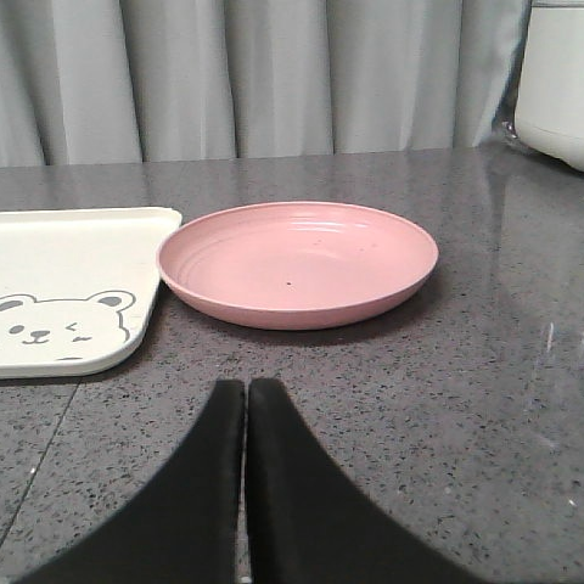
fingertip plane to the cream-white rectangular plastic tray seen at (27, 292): 11.9 inches.
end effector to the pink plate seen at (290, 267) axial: 12.5 inches.
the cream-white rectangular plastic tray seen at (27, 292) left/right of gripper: Left.
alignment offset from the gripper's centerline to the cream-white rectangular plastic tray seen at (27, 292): Left 6.1 inches / down 3.8 inches.
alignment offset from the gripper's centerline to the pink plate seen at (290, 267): Right 1.4 inches / down 3.3 inches.
